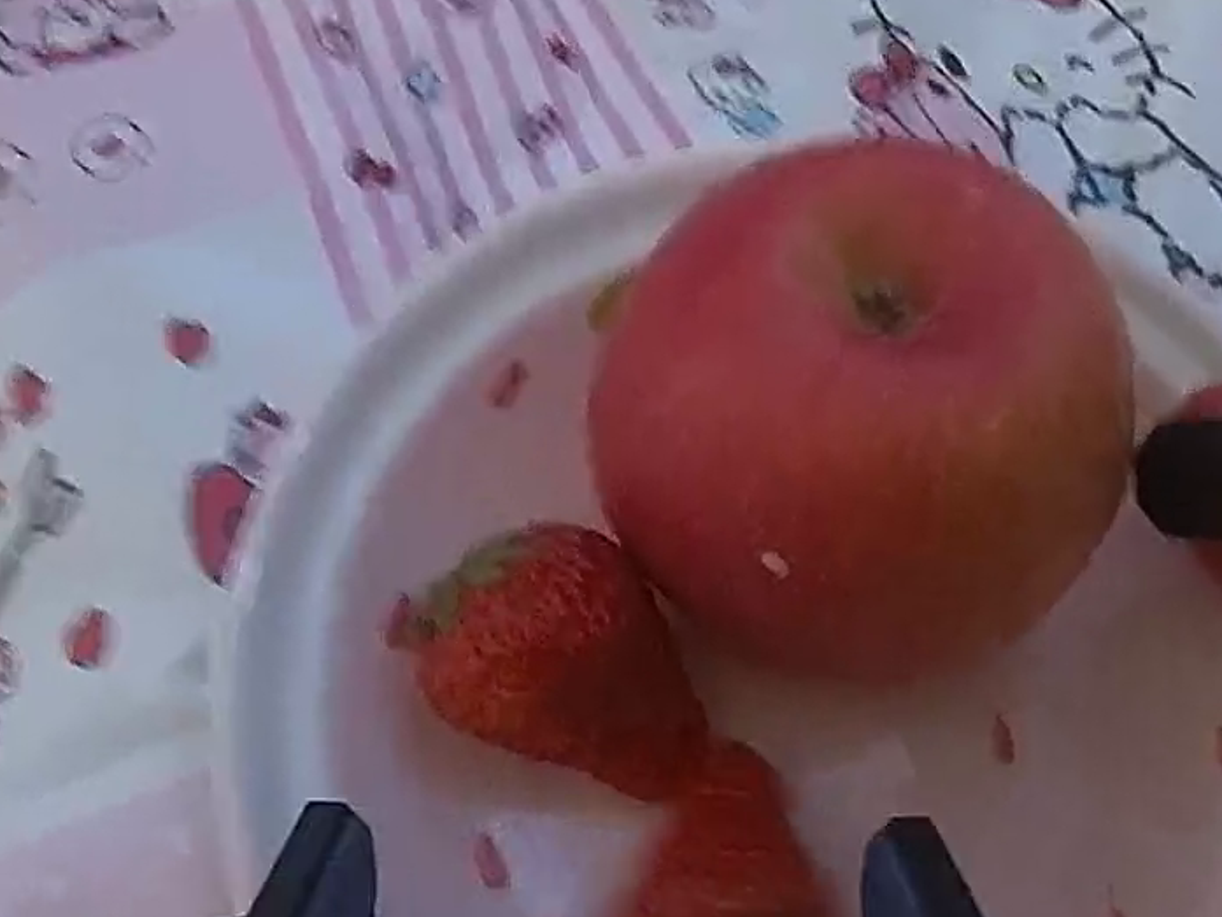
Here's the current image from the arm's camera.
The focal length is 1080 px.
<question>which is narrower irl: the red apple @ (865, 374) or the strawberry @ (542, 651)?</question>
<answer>strawberry</answer>
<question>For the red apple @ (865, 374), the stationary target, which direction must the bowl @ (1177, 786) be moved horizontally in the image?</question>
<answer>left</answer>
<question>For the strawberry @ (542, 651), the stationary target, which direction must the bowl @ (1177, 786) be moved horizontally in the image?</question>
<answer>left</answer>
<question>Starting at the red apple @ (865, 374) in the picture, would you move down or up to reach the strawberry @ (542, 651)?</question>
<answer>down</answer>
